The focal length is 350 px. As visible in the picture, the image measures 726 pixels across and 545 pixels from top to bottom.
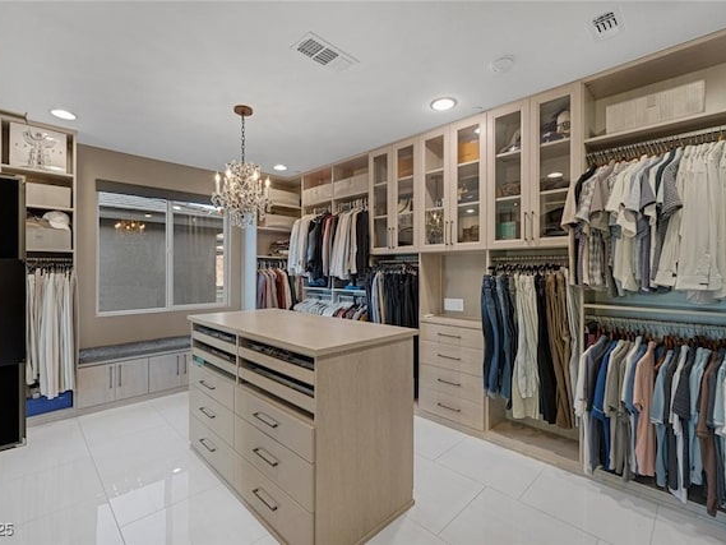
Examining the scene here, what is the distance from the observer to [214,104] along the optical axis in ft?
8.77

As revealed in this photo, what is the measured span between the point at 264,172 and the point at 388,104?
8.25 ft

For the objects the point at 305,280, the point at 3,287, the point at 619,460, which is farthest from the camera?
the point at 305,280

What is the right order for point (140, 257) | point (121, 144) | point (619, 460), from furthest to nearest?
point (140, 257), point (121, 144), point (619, 460)

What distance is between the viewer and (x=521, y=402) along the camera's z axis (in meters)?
2.70

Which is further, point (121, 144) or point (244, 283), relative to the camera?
point (244, 283)

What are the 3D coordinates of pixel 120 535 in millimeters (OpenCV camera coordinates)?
(-1256, 1360, 1775)

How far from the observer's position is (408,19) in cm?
183

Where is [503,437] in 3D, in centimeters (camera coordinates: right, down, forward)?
(111, 131, 285)

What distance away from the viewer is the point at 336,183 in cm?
426

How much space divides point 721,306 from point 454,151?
2066 millimetres

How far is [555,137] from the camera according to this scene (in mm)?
2592

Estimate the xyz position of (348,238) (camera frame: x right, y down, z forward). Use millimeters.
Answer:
(-160, -386, 3920)

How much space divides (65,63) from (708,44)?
3768 millimetres

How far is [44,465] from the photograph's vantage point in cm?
237

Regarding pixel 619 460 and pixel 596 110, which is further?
pixel 596 110

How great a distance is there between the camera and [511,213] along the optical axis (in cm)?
287

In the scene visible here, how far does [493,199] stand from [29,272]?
4057mm

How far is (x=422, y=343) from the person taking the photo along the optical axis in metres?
3.31

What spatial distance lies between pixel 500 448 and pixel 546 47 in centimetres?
276

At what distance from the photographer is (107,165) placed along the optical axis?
145 inches

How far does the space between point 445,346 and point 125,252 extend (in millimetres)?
3764

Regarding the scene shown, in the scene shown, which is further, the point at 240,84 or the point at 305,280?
the point at 305,280
